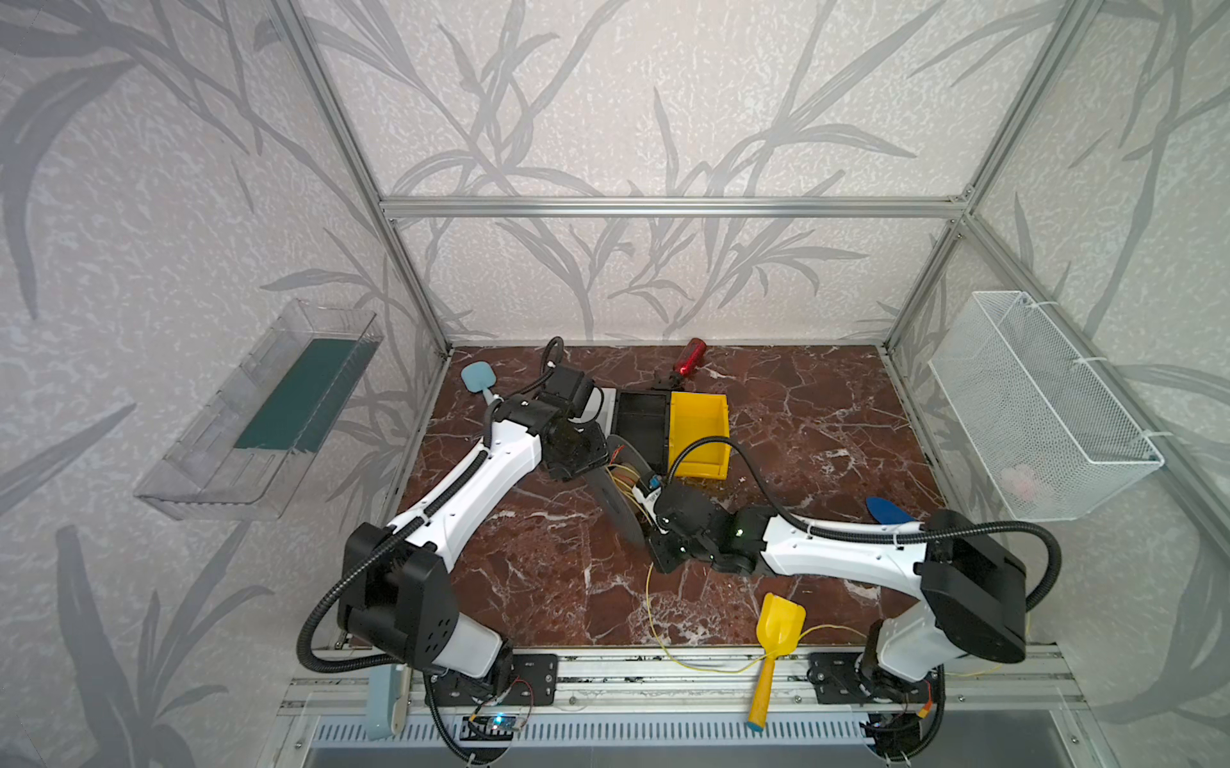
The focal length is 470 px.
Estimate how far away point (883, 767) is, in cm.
68.7
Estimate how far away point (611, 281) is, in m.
1.14
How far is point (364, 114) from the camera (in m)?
0.84
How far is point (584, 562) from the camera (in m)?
0.88
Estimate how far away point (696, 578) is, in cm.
86.0
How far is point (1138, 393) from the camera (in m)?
0.66
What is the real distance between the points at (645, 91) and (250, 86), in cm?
59.3
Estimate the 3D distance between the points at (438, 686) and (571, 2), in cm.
108.6
